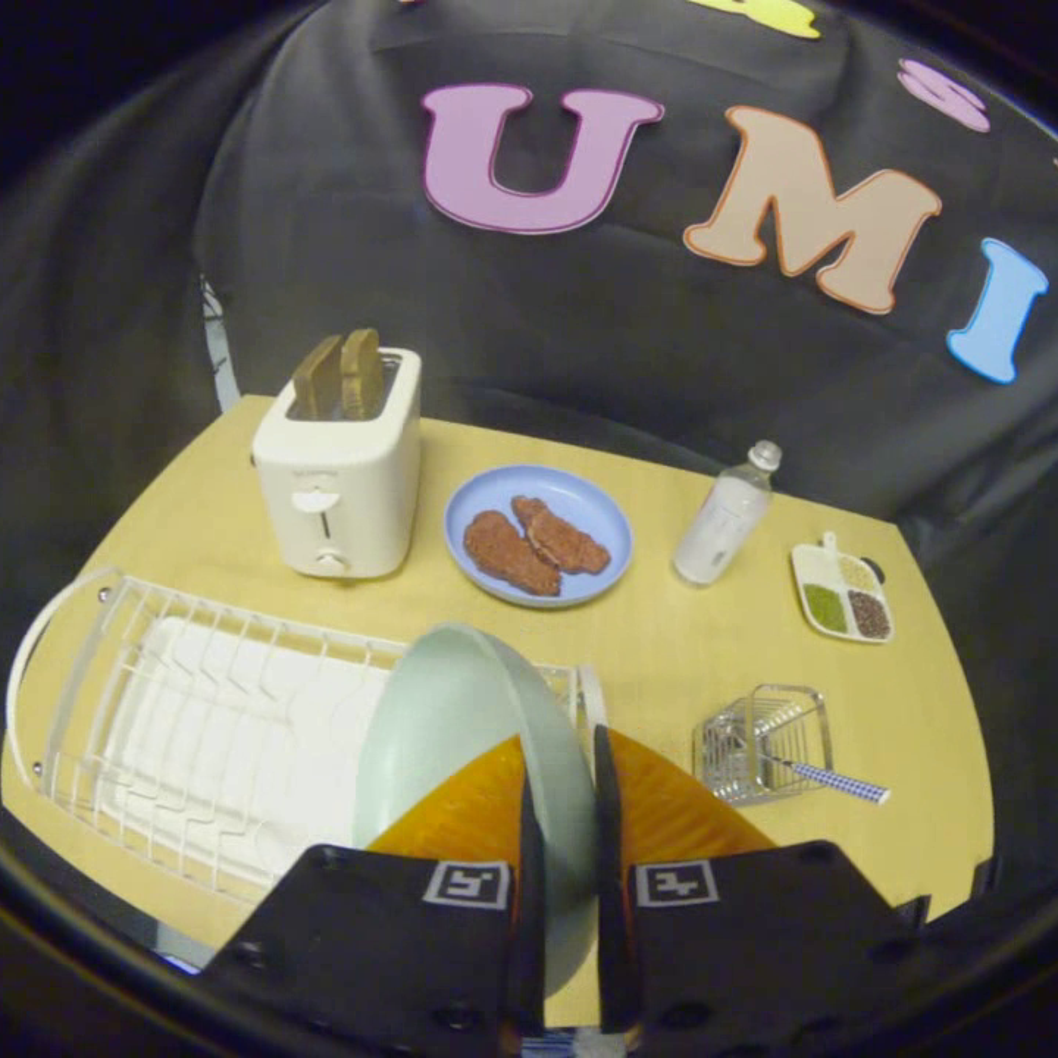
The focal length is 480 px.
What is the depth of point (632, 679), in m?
0.433
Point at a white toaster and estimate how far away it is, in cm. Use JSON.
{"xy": [335, 465], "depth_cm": 32.7}
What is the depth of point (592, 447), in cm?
81.5
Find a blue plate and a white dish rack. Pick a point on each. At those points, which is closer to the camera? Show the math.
Blue plate: pixel (584, 504), depth ≈ 57.3 cm
White dish rack: pixel (218, 700), depth ≈ 29.7 cm
Depths: 29.7 < 57.3
Closer to the camera: white dish rack
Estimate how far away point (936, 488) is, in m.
0.724
